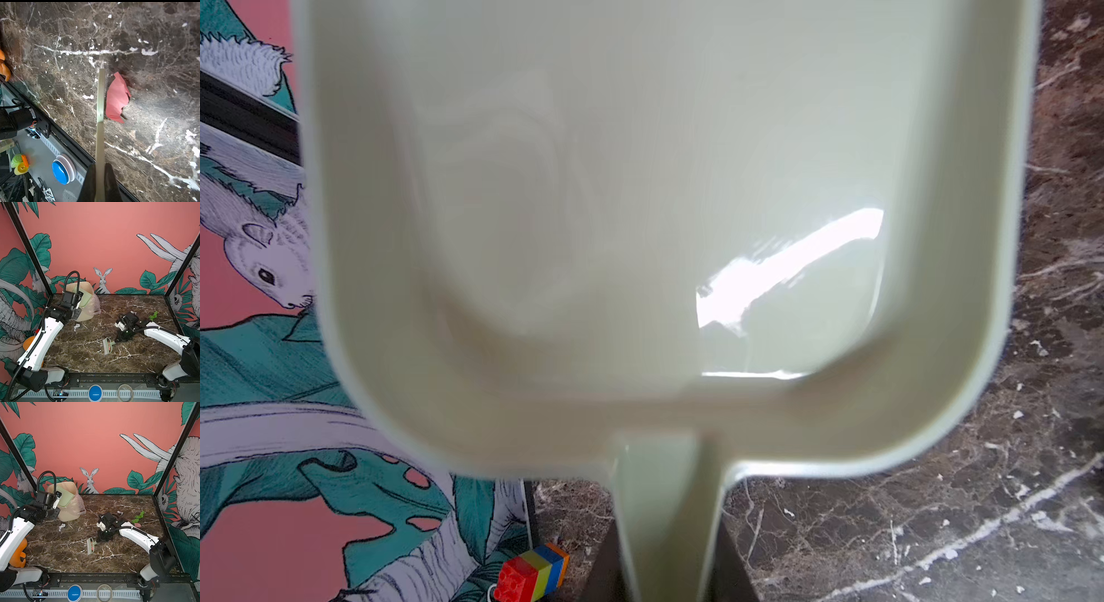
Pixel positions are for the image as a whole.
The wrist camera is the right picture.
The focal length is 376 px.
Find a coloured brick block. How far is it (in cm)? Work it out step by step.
Pixel: (534, 574)
Edge pixels: (518, 556), (543, 595)
Span in the image = sqrt((543 - 518)**2 + (595 - 556)**2) = 46 px
Real span ~ 4.7 cm
Distance = focal length * real span / span in the image = 376 * 4.7 / 46 = 38.4 cm
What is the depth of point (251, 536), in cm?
28.5
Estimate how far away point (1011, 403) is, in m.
0.290
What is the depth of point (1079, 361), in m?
0.278
